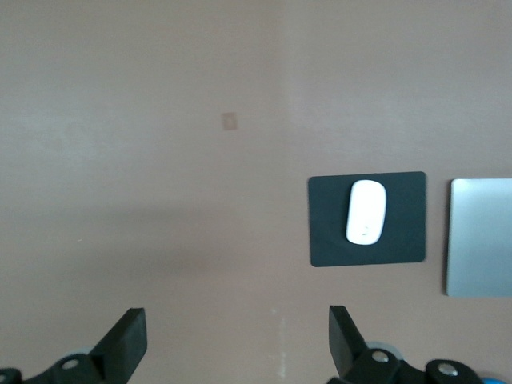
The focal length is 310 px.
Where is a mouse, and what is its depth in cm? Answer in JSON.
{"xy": [369, 198], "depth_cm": 52.3}
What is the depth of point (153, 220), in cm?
55.5
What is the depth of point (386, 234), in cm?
54.8
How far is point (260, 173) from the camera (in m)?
0.54
